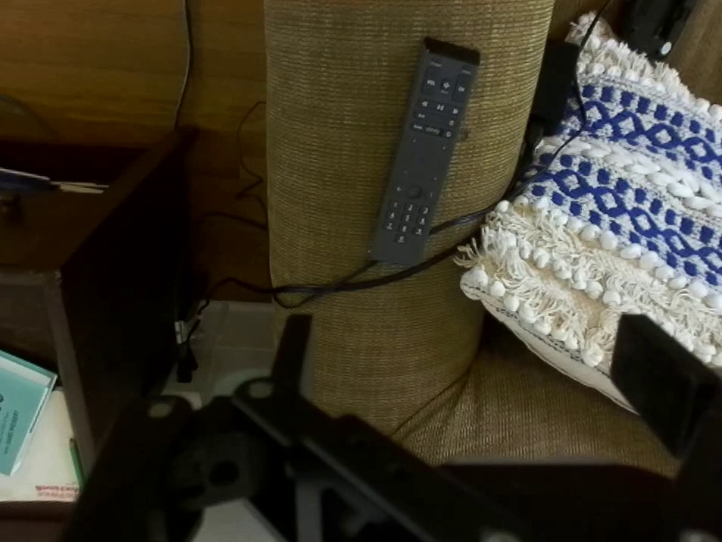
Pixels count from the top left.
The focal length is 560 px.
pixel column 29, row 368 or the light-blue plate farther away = not found
